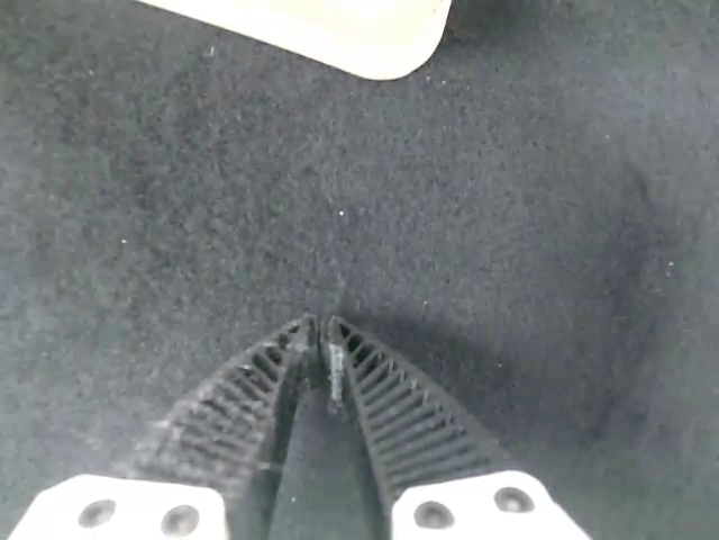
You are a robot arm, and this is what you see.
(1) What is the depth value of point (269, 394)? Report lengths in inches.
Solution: Depth: 4.0in.
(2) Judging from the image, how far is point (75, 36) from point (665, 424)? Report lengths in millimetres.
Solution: Approximately 191mm.
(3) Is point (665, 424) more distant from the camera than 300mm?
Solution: no
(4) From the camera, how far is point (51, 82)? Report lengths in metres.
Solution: 0.128m, roughly.
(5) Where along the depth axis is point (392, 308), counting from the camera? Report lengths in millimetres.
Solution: That's 137mm.
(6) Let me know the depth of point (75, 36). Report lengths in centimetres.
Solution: Maybe 12.9cm.
